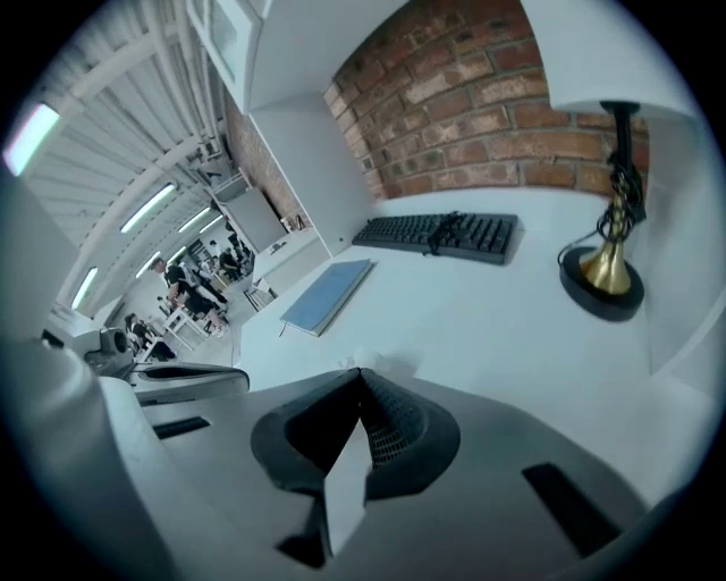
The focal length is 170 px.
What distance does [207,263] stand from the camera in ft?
11.954

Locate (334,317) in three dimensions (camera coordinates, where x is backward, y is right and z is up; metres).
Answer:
(-0.308, -0.051, -0.056)

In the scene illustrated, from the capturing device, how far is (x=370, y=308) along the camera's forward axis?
0.287 metres

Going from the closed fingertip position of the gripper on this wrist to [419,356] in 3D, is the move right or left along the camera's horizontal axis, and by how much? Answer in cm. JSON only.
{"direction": "right", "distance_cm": 7.5}

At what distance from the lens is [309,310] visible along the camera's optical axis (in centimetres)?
33.8

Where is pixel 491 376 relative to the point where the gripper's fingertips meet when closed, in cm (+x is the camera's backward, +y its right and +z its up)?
(-2.8, 13.6, -3.6)

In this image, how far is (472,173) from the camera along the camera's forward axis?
32.1 cm

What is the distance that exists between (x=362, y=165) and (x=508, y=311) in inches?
26.11

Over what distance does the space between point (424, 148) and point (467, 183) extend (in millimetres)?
149

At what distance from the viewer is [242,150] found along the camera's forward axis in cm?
160.5

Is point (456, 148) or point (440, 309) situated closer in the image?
point (440, 309)

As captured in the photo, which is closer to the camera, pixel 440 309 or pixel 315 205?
pixel 440 309

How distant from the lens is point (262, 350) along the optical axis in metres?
0.319

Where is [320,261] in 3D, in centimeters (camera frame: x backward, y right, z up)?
(-107.7, -26.7, 16.5)

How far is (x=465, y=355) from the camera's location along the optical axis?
162mm

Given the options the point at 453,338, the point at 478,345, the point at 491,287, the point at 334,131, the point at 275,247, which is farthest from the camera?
the point at 275,247

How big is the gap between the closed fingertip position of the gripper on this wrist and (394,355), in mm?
112

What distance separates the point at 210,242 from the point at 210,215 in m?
0.826

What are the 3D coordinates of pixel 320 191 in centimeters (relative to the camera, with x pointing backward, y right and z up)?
(-46.4, -12.4, 28.8)

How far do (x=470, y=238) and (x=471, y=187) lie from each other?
200 mm

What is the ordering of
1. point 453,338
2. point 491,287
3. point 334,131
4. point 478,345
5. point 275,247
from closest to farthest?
point 478,345
point 453,338
point 491,287
point 334,131
point 275,247

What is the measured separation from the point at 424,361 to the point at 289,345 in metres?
0.238

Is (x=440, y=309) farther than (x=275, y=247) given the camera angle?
No

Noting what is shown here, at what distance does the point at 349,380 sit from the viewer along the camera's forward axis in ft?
0.309

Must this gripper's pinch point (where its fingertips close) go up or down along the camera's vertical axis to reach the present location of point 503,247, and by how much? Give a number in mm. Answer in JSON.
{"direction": "up", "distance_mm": 114}

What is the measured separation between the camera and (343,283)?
363mm

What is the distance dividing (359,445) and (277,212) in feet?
9.039
